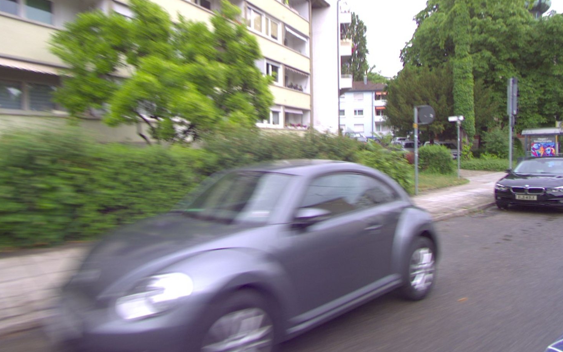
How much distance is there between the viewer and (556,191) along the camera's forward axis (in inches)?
403

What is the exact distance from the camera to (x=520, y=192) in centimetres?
1032

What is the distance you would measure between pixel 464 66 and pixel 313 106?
11467 mm

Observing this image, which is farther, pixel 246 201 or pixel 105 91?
pixel 105 91

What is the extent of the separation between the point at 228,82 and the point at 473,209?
7809mm

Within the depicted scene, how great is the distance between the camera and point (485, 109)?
28.0 meters

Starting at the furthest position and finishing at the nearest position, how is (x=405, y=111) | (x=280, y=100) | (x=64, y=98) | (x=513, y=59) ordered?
(x=513, y=59)
(x=405, y=111)
(x=280, y=100)
(x=64, y=98)

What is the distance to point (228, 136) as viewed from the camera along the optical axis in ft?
31.7

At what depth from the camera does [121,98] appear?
8619mm

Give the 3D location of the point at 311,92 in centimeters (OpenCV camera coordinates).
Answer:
(234, -638, 3022)

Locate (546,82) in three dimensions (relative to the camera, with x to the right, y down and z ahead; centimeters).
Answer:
(2014, -690, 3059)

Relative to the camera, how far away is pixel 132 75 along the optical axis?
816 cm

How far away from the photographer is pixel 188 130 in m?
12.9

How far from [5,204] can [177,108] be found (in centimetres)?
422

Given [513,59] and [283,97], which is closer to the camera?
[283,97]

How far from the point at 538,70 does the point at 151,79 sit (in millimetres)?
32570

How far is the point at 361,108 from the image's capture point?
2836 inches

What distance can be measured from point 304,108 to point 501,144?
44.9 ft

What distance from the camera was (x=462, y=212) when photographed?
1006 centimetres

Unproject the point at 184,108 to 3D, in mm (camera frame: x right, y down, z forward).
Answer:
(-2162, -1443, 8274)

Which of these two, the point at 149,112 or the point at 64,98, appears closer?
the point at 149,112

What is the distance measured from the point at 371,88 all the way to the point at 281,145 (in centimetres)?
6645

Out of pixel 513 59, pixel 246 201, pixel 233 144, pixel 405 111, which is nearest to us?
pixel 246 201
